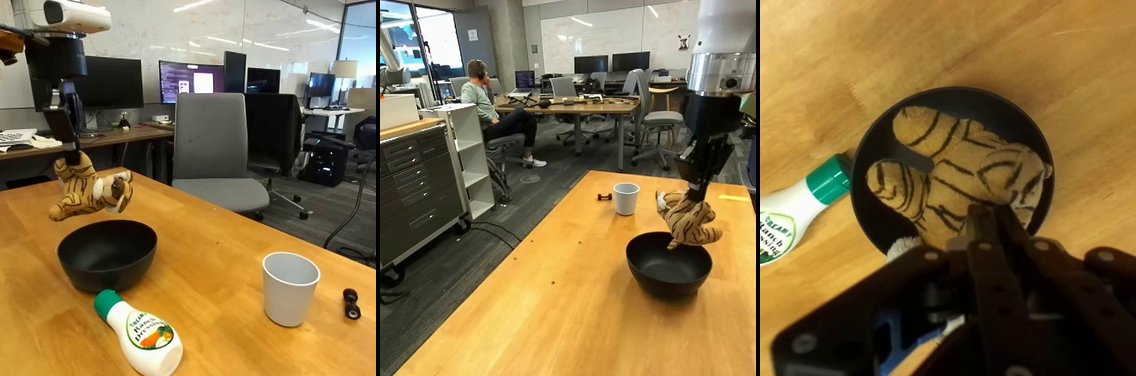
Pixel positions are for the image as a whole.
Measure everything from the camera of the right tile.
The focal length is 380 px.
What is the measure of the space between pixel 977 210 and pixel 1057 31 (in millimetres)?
245

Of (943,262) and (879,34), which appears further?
(879,34)

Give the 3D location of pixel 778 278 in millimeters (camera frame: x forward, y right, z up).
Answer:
(418, -191, -103)

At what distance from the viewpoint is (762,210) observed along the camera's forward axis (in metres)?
0.344

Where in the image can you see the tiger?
(955,178)

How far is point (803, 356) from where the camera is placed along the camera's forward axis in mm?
79

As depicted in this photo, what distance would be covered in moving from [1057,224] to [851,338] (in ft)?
1.174

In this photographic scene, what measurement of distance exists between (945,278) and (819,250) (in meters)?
0.322

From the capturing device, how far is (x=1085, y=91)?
0.364m

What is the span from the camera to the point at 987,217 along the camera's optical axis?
15.6 cm

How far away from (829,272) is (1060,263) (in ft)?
1.145

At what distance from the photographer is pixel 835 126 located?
14.12 inches

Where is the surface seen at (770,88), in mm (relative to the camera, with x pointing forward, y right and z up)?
(341, -163, 91)

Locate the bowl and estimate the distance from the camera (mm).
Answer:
(990, 105), 309 mm

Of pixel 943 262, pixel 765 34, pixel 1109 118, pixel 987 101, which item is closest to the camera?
pixel 943 262

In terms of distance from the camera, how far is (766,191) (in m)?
0.378

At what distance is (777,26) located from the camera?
1.057 feet

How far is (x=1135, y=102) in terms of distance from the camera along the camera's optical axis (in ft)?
1.220

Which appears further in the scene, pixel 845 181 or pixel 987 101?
pixel 845 181
